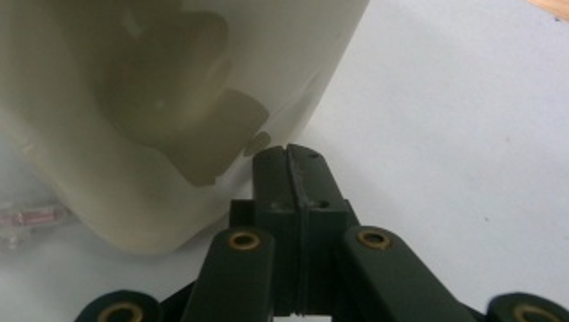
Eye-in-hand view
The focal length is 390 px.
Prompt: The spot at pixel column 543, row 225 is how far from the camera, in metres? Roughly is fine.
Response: 0.15

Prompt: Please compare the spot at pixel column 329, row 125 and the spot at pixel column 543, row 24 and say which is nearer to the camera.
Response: spot at pixel column 329, row 125

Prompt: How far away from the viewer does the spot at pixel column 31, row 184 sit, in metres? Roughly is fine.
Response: 0.12

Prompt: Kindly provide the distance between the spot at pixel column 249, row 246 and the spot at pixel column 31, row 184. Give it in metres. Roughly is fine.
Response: 0.09

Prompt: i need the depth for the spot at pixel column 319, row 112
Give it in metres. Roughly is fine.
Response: 0.15

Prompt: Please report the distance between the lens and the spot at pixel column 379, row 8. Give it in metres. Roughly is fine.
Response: 0.18

